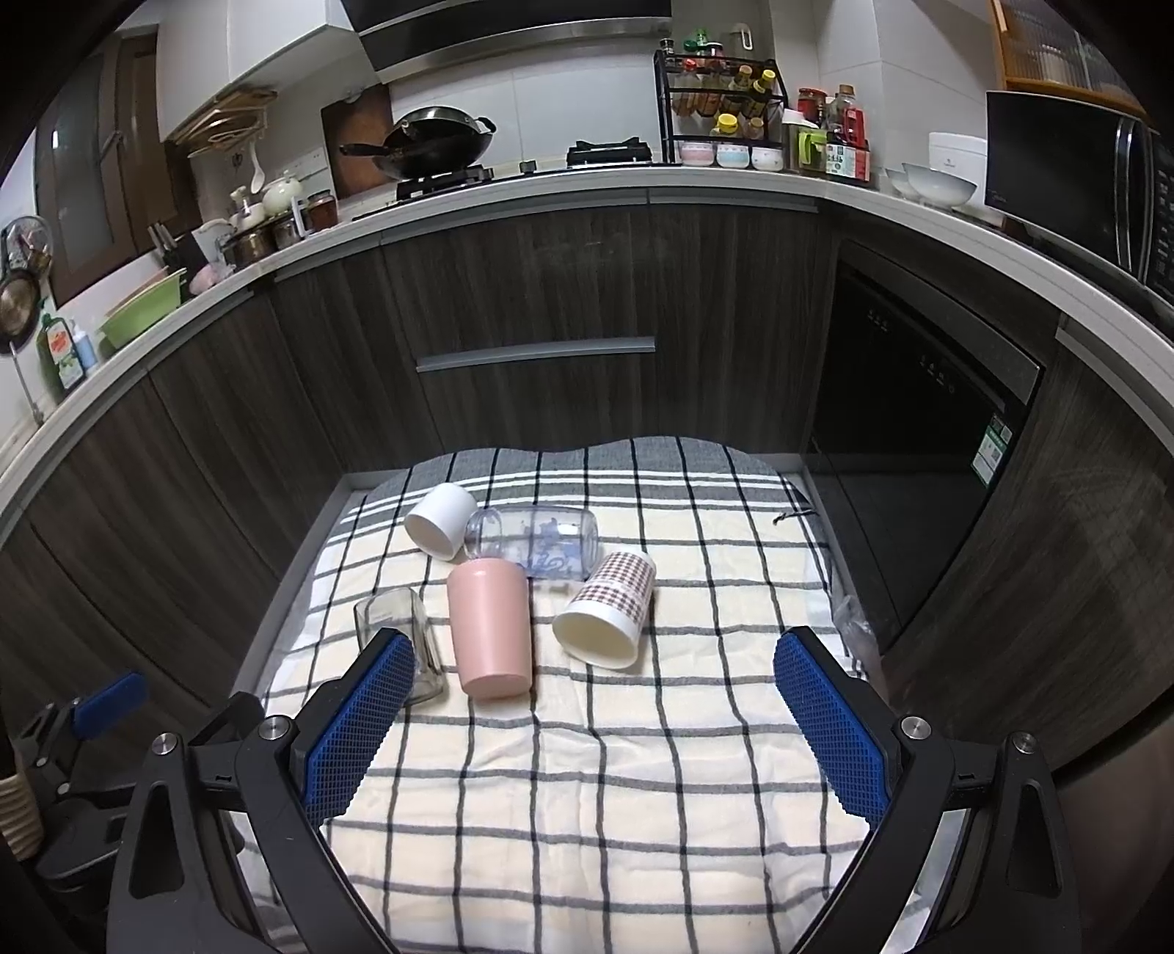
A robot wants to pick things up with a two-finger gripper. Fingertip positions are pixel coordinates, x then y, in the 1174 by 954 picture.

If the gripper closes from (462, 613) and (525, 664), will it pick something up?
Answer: No

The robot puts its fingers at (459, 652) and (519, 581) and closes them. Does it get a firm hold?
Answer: No

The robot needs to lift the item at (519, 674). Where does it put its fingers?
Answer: [[443, 639], [542, 619]]

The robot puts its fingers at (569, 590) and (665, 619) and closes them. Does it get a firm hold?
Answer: Yes

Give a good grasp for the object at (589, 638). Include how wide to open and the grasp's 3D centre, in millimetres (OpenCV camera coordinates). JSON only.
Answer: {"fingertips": [[573, 591], [660, 618]], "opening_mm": 81, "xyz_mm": [18, 87, 383]}

